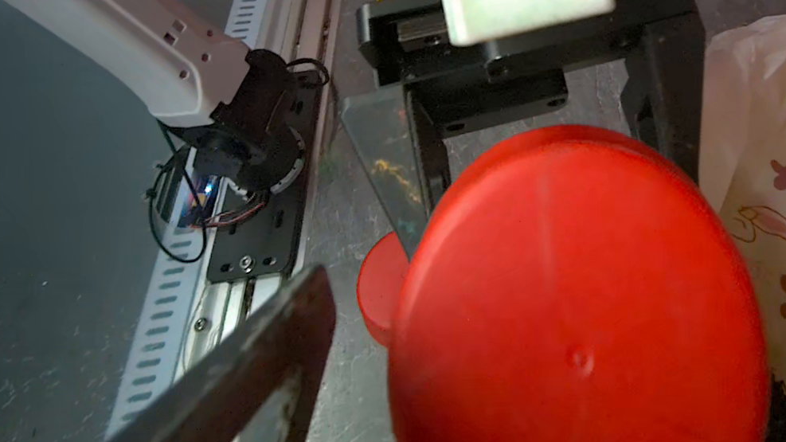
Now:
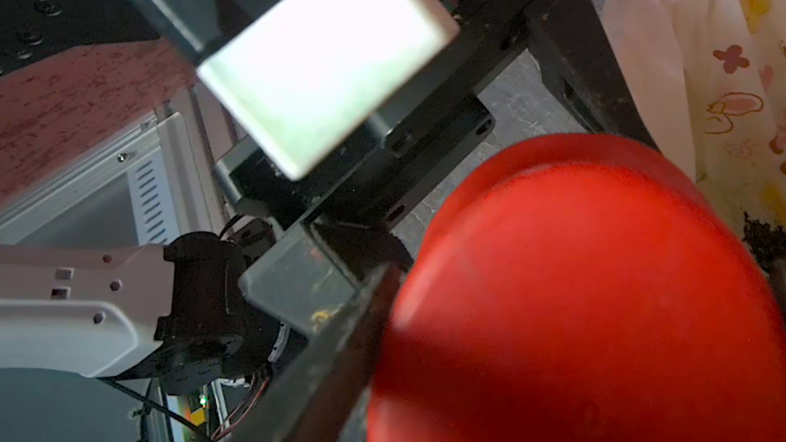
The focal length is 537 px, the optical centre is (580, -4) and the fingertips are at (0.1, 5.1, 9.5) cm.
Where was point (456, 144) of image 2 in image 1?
[529, 102]
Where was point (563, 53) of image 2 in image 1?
[660, 79]
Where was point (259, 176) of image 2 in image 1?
[385, 33]
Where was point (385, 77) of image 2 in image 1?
[555, 9]
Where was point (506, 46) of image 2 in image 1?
[614, 46]
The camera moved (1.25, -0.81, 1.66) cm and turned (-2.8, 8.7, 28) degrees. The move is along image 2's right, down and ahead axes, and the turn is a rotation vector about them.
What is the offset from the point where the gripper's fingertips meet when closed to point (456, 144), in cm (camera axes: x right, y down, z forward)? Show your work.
In image 1: (529, 102)
Lens distortion: small
With the camera's turn undone = (529, 102) rotated by (2.8, -8.7, -28) degrees = (500, 109)
Shift in x = 500 - 456 = 44 px
Pixels from centre = 500 - 580 = -80 px
Depth = (focal length · move right - pixels from centre · move ahead) / shift = (537 · 1.25 - (-80) · 1.66) / 44 = (671.25 - (-132.8)) / 44 = 804.05 / 44 = 18.3 cm
Right of the camera ≈ -4.2 cm
Down from the camera ≈ 4.7 cm
From the fingertips = (right, down, depth) - fingertips = (-4.2, 4.7, 18.3) - (0.1, 5.1, 9.5) = (-4.3, -0.4, 8.8) cm
Between the fingers? no
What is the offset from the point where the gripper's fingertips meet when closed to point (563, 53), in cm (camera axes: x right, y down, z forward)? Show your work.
In image 1: (660, 79)
Lens distortion: small
With the camera's turn undone = (660, 79) rotated by (2.8, -8.7, -28) degrees = (604, 25)
Shift in x = 604 - 563 = 41 px
Pixels from centre = 604 - 580 = 24 px
Depth = (focal length · move right - pixels from centre · move ahead) / shift = (537 · 1.25 - 24 · 1.66) / 41 = (671.25 - 39.84) / 41 = 631.41 / 41 = 15.4 cm
Right of the camera = (x - centre x) · depth / focal length = (563 - 580) · 15.4 / 537 = -0.5 cm
Down from the camera = (y - centre y) · depth / focal length = (53 - (-4)) · 15.4 / 537 = 1.6 cm
From the fingertips = (right, down, depth) - fingertips = (-0.5, 1.6, 15.4) - (0.1, 5.1, 9.5) = (-0.6, -3.5, 5.9) cm
Between the fingers? no
